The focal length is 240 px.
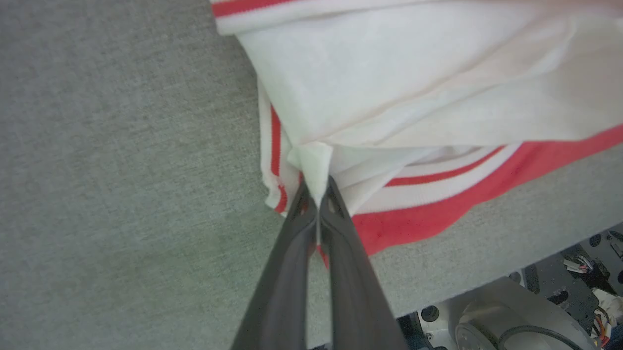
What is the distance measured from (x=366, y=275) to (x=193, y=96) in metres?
0.084

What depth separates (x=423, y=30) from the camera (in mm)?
89

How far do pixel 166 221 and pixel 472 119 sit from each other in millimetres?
134

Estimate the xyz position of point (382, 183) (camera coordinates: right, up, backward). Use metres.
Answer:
(0.029, -0.003, -0.099)

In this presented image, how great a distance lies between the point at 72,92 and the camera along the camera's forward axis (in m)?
0.083

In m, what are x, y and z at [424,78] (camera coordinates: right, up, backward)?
(0.046, 0.039, -0.095)

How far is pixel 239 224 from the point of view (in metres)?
0.103

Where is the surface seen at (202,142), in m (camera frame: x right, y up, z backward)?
(-0.042, 0.013, -0.092)

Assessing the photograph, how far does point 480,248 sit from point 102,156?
0.568ft

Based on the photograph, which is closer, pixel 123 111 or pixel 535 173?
pixel 123 111

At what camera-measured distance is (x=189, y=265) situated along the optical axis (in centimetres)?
10.5

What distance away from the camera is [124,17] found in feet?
0.260

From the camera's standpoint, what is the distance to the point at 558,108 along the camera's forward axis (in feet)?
0.342

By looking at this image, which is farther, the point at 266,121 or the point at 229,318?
the point at 229,318

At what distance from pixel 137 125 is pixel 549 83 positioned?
6.80 inches

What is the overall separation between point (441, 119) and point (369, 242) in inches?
2.39

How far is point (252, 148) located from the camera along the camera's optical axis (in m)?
0.095

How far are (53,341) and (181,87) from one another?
137 mm

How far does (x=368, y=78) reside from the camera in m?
0.092

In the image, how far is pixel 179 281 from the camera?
106 mm

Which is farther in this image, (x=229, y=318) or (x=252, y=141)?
(x=229, y=318)
